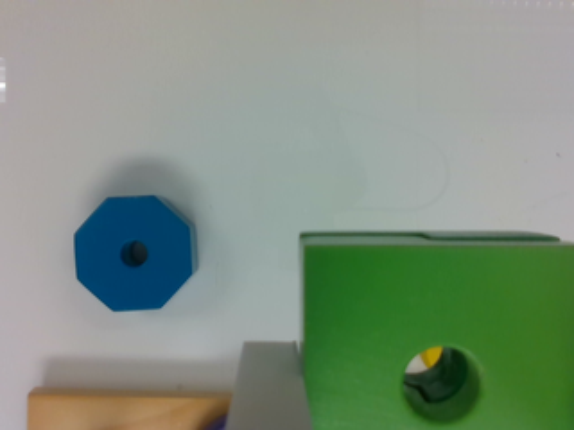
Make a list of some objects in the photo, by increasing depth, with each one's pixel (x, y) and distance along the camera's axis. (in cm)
- wooden board: [49, 409], 34.6 cm
- blue octagonal block: [133, 253], 35.3 cm

